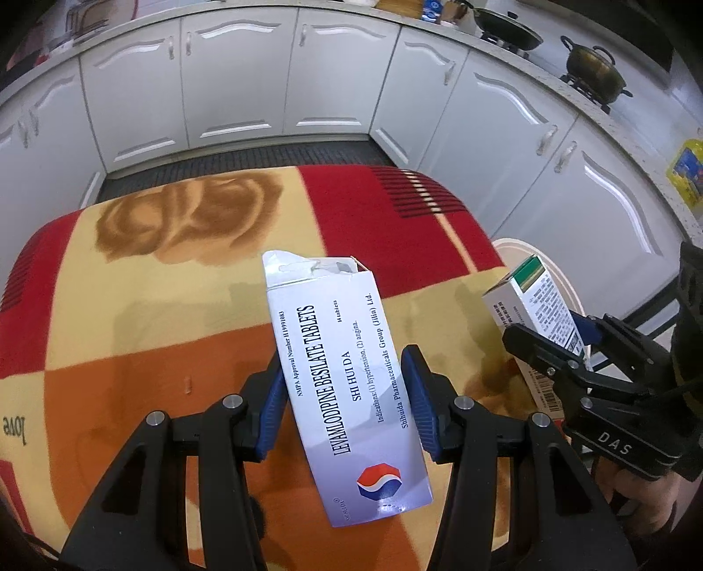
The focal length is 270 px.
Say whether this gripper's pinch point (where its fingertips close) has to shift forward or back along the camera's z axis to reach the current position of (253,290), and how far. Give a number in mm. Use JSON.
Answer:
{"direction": "forward", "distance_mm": 51}

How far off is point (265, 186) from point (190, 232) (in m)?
0.086

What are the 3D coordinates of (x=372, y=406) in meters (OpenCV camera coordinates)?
(0.010, 0.047, 0.098)

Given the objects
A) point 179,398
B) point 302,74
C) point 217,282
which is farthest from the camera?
point 302,74

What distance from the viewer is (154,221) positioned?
19.6 cm

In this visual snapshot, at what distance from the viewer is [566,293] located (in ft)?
1.280

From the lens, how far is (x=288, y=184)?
0.249 m

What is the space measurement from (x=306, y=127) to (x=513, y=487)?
1409 millimetres

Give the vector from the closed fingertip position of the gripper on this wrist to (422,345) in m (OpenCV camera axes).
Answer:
(0.053, 0.006, 0.055)

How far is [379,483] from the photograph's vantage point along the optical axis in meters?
0.088

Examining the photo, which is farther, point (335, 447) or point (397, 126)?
point (397, 126)

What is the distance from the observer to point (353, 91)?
1050 mm

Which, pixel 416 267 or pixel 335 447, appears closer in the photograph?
pixel 335 447

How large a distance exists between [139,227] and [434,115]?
40.95 inches

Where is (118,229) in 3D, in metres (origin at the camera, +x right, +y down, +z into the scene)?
(-0.217, -0.055, 0.183)

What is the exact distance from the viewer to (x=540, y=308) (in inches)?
5.24

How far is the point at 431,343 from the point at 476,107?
0.873m

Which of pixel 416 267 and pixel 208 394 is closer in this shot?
pixel 208 394

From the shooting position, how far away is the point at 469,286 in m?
0.222

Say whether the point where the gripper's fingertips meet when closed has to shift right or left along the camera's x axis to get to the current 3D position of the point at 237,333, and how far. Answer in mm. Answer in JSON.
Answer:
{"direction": "left", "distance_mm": 70}

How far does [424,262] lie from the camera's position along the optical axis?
22.8 centimetres

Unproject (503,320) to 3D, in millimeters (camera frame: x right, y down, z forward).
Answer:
(97, 21, 148)

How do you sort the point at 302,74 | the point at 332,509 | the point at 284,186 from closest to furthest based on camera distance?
the point at 332,509 < the point at 284,186 < the point at 302,74

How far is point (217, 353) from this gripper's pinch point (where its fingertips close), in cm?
8.4

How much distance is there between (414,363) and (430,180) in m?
0.285

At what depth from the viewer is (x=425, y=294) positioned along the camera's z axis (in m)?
0.209

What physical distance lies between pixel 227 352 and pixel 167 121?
123.2 cm
